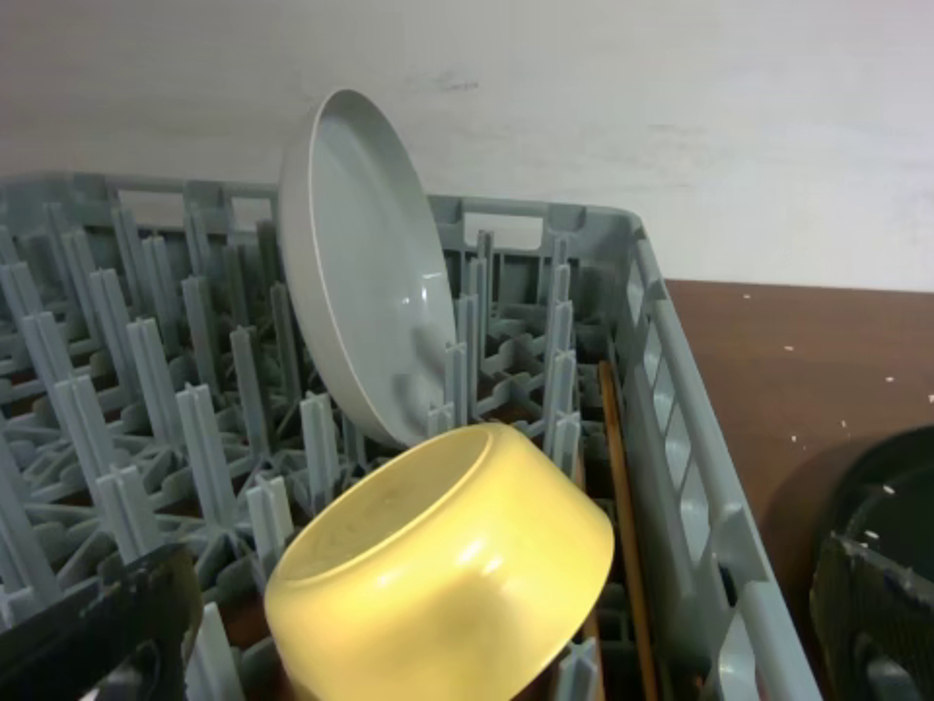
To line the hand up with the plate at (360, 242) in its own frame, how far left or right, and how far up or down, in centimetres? left 8.1, down 2.5
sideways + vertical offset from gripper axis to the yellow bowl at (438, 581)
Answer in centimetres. left 1.9, down 5.7
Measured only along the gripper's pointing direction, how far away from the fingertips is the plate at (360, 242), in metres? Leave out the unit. 0.260
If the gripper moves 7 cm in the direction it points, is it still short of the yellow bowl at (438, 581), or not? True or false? False
